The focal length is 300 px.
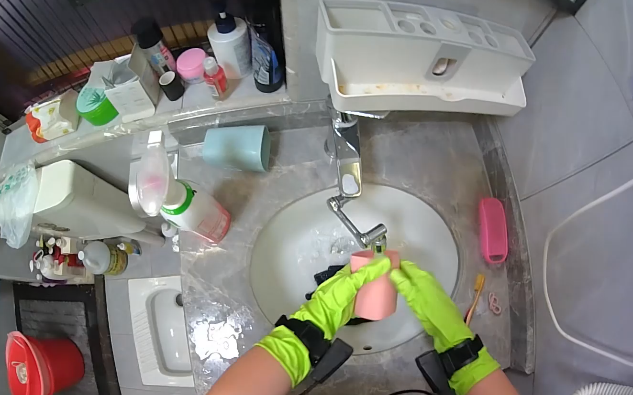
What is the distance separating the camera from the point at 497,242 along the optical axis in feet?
1.547

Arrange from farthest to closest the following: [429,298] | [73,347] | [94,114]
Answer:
[73,347] > [94,114] > [429,298]

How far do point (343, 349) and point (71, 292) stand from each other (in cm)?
153.0

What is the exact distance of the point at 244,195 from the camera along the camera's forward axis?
0.498 meters

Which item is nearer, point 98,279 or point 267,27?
point 267,27

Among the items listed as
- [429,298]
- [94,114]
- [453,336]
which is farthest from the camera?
[94,114]

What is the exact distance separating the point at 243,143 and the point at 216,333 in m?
0.317

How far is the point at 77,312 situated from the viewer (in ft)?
3.466

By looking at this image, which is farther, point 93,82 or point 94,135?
point 94,135

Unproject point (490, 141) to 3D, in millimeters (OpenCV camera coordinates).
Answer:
(350, -117, 508)

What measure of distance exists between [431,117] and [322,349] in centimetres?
47.6

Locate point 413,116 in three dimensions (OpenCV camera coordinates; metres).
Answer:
(0.191, -0.160, 0.543)

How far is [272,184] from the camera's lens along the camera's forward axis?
508mm

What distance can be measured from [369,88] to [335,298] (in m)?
0.290

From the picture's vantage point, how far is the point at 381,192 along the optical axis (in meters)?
0.613

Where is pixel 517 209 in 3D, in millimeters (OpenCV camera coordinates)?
(377, 15, 458)

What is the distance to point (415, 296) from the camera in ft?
1.302

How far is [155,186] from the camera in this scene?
272 millimetres

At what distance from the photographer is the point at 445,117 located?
561 mm

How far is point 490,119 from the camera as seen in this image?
0.504 m

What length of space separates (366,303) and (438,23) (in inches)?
16.01

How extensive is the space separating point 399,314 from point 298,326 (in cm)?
25.2
